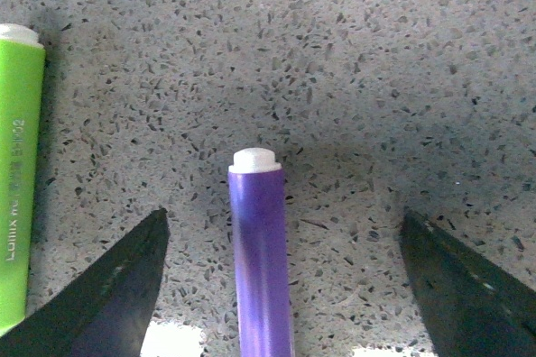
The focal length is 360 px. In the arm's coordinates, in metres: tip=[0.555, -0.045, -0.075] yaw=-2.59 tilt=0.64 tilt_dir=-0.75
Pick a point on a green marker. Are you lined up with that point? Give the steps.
Green marker: pixel (13, 50)
Spot straight below the gripper: (278, 225)
Gap right in the picture ≈ -0.083 m
Gap up in the picture ≈ 0.051 m
Picture right, in the arm's axes = (cos(yaw), sin(yaw)) = (cos(-2.59), sin(-2.59)) = (-0.852, -0.524)
Picture up, in the arm's axes = (-sin(yaw), cos(yaw)) = (0.524, -0.852)
Move = gap right × picture right + gap up × picture up = -0.083 × (-0.852, -0.524) + 0.051 × (0.524, -0.852) = (0.097, 0.000) m
New position = tip + move = (0.555, -0.045) + (0.097, 0.000) = (0.652, -0.045) m
Length of the move = √(0.097² + 0.000²) = 0.097 m
Lined up (within 0.02 m)? 0.097 ≥ 0.02, so no
